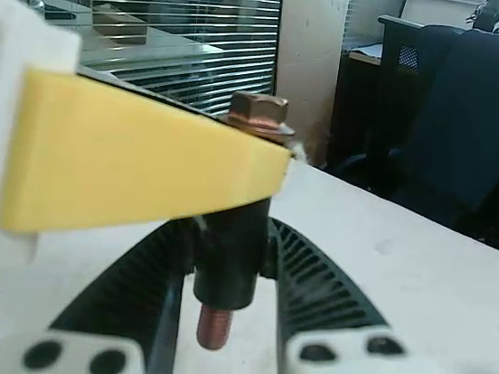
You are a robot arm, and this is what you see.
Q: Quick check: width of the bolt at (214, 322)?
A: 1.0 cm.
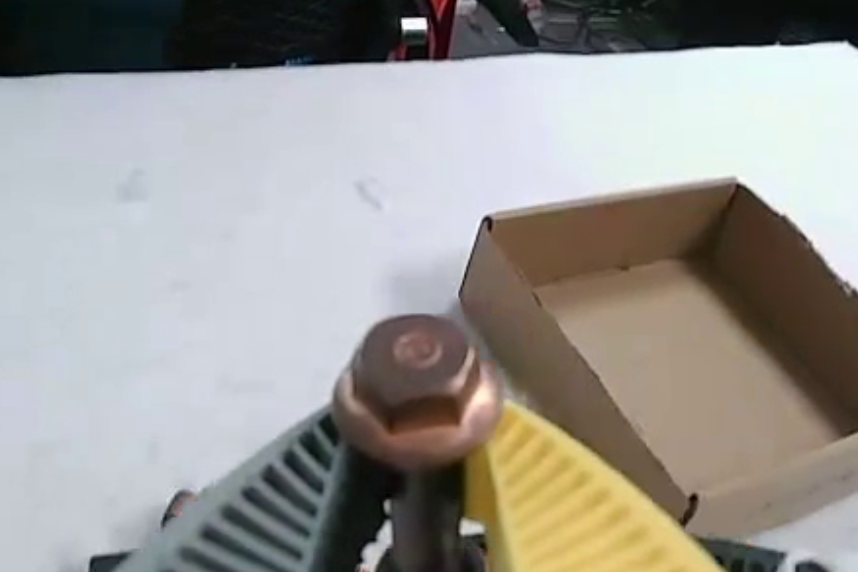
Q: Quick check: width of the copper bolt at (418, 400)?
A: 1.8 cm.
